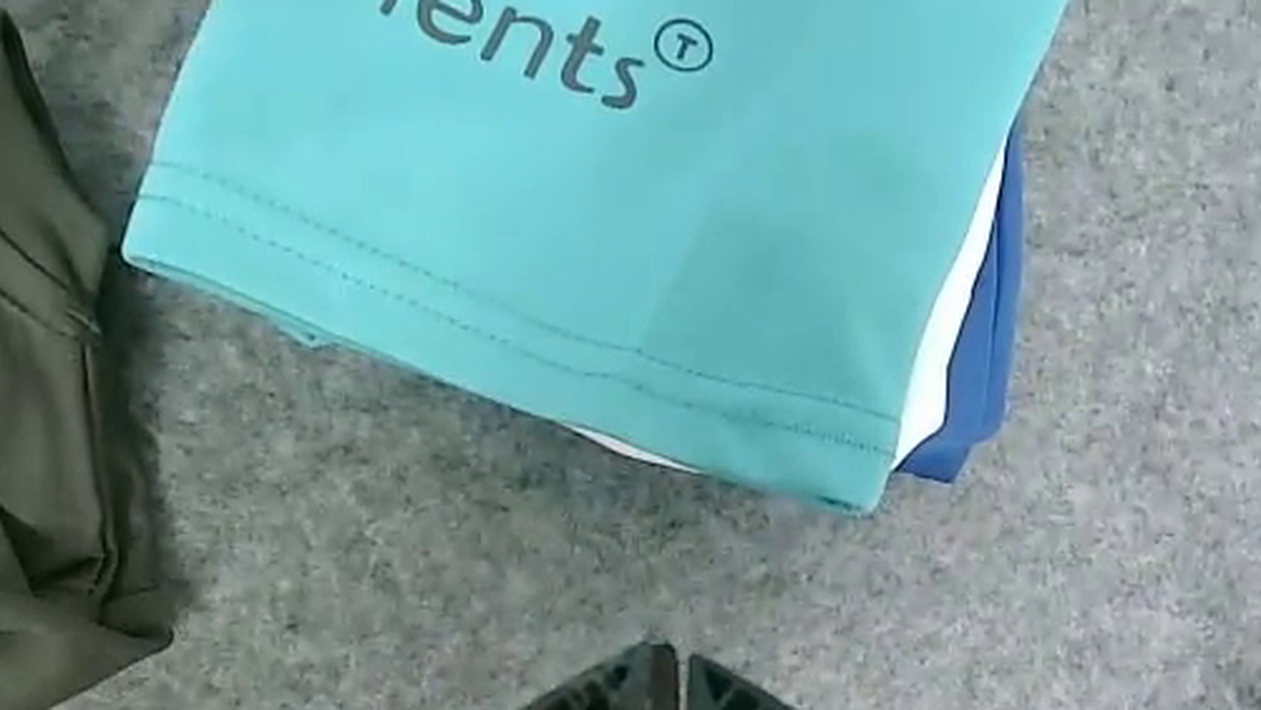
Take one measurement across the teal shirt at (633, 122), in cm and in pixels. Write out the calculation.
Actual span ~ 17.5 cm
Opposite edges: (202, 27), (1023, 209)
Apparent span = sqrt((1023 - 202)**2 + (209 - 27)**2) = 841 px
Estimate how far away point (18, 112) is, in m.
0.215
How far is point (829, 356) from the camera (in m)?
0.208
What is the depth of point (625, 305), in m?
0.209
